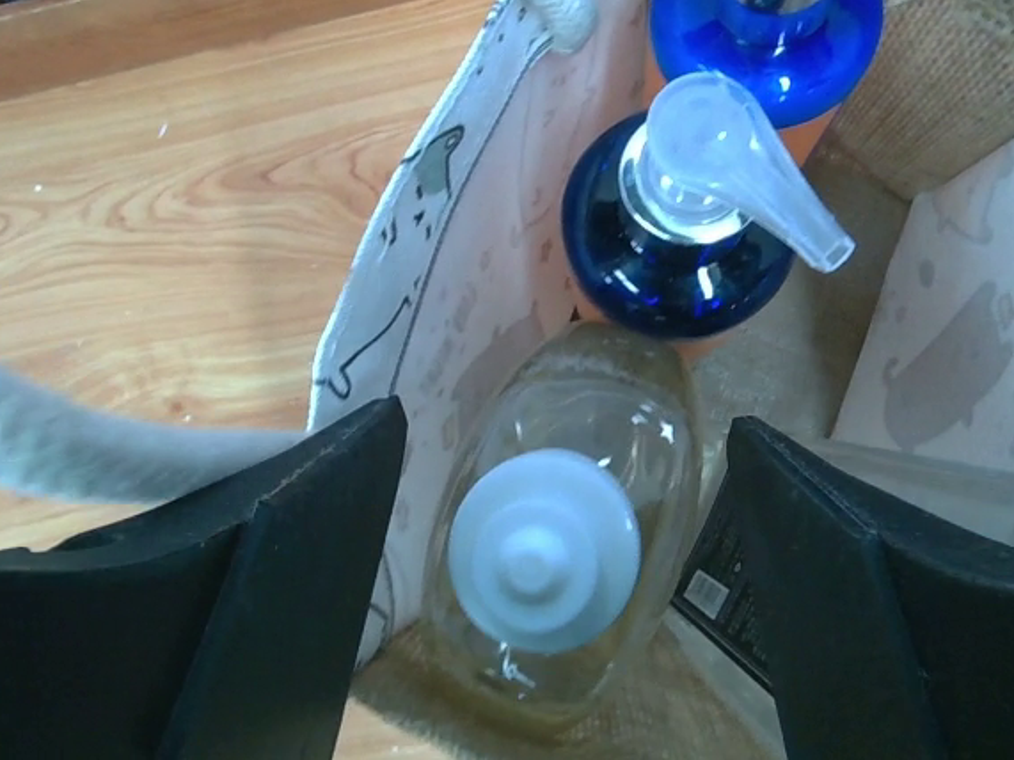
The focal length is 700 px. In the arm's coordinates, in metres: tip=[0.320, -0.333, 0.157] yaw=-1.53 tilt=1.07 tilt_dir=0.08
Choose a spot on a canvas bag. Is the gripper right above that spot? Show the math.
Canvas bag: at (1004, 31)
Where the gripper would land: (589, 451)
Offset right in the image ≈ 0.103 m
Offset up in the image ≈ 0.095 m
Image right, in the arm's axes = (cos(yaw), sin(yaw)) = (cos(-1.53), sin(-1.53)) = (0.041, -0.999)
Image up, in the arm's axes = (-sin(yaw), cos(yaw)) = (0.999, 0.041)
Move = offset right * image right + offset up * image up = 0.103 * (0.041, -0.999) + 0.095 * (0.999, 0.041) = (0.099, -0.099) m
New position = tip + move = (0.320, -0.333) + (0.099, -0.099) = (0.419, -0.432) m
Length of the move = sqrt(0.099^2 + (-0.099)^2) = 0.140 m
Lined up (within 0.02 m)? 0.140 >= 0.02, so no
